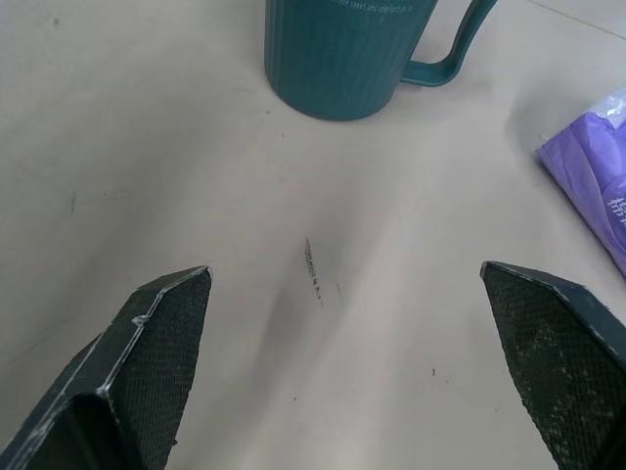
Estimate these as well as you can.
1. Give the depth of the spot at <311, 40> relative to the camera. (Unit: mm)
Close to 148 millimeters.
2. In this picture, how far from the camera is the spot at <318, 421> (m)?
It's roughly 0.124 meters from the lens.
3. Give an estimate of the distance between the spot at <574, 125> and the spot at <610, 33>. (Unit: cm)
I'd say 14.5 centimeters.
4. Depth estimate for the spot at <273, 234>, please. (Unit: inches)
About 6.0 inches.
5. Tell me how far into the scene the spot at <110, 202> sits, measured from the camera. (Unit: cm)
It's 14.9 centimeters away.
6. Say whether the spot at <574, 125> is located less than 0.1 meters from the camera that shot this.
Nope
